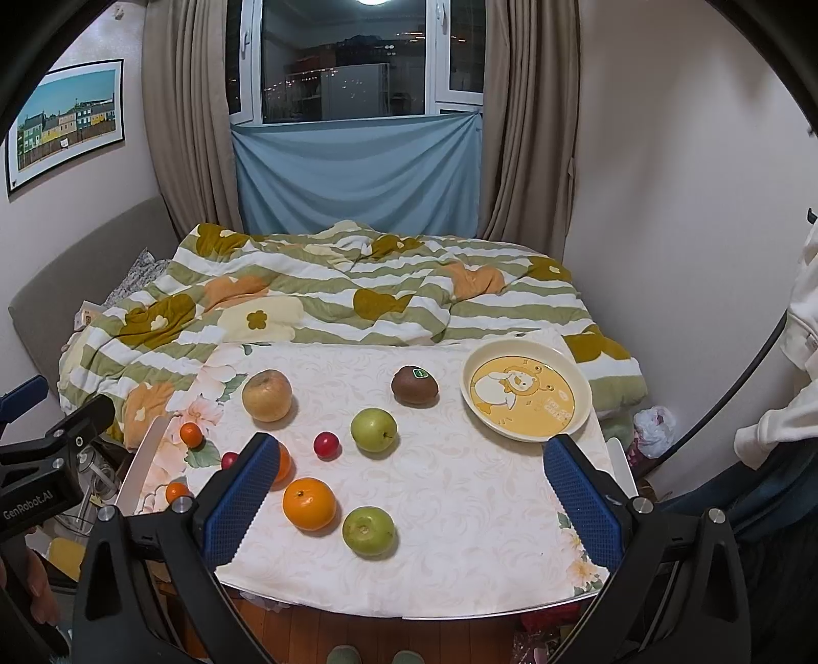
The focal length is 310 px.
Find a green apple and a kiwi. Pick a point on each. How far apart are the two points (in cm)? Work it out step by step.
Green apple: at (373, 427), depth ≈ 35.3 cm
Kiwi: at (413, 386), depth ≈ 41.7 cm
Difference in the image plane ≈ 6.2 cm
Depth difference = 41.7 - 35.3 = 6.4 cm
Distance = sqrt(difference in the image plane^2 + depth difference^2) = sqrt(6.2^2 + 6.4^2) = 8.9 cm
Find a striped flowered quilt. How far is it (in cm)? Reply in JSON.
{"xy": [350, 282], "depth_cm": 97.8}
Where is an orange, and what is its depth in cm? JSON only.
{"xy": [308, 503], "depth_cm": 27.9}
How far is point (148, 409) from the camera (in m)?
0.619
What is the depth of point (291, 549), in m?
0.271
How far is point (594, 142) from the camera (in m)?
0.921
